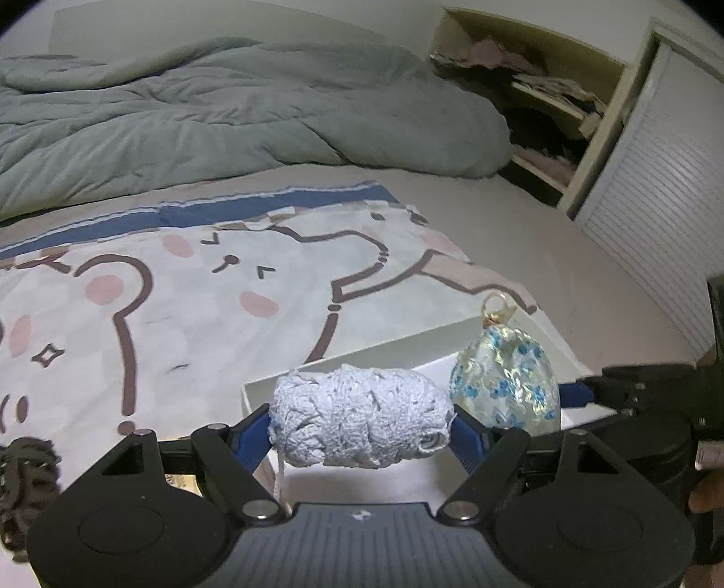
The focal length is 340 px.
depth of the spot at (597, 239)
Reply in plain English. Around 915 mm.
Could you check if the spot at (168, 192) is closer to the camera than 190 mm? nope
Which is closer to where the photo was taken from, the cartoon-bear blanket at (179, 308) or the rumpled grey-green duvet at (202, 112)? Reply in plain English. The closer one is the cartoon-bear blanket.
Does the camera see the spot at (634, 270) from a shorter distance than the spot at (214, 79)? nope
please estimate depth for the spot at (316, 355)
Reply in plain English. The camera is 300 mm from the spot at (316, 355).
